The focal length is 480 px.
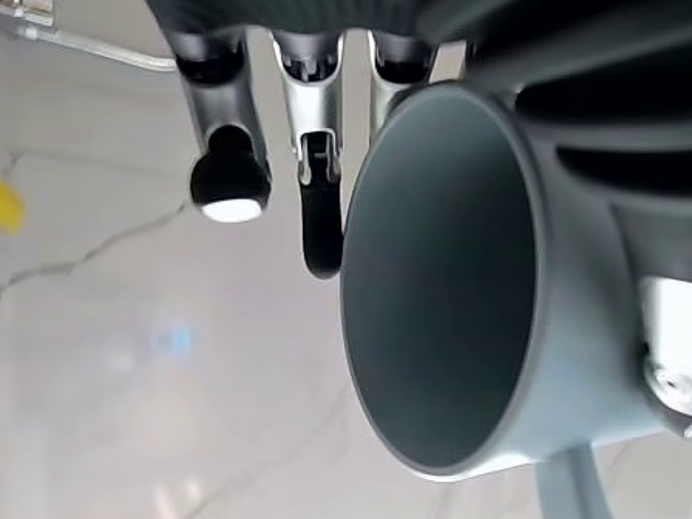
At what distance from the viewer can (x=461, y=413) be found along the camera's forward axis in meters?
0.11

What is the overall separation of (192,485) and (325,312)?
0.33 meters

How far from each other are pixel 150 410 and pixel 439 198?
664 mm

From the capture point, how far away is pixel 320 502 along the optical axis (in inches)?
29.73

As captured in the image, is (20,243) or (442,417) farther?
(20,243)

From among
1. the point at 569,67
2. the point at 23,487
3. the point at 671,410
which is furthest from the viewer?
the point at 23,487

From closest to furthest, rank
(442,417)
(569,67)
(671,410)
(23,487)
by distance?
1. (569,67)
2. (671,410)
3. (442,417)
4. (23,487)

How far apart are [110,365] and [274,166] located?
379 millimetres

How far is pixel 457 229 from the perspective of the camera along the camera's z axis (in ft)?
0.42

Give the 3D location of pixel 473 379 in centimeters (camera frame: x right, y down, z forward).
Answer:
(3.3, 3.1, 12.1)

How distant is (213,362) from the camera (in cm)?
72.0

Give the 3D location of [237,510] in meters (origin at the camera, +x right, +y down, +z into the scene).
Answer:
(-0.166, 0.380, 0.701)

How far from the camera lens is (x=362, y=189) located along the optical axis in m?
0.13

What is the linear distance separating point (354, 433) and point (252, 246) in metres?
0.35

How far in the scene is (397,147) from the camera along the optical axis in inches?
4.60

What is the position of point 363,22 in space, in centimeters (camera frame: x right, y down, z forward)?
(0.3, -3.2, 7.1)

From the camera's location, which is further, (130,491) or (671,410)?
(130,491)

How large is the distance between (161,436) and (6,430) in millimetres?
176

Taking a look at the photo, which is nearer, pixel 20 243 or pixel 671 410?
pixel 671 410

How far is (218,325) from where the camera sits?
730 mm

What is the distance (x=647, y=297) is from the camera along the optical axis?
7.1 cm

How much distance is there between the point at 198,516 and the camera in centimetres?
67.9

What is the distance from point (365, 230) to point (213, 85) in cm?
4.8
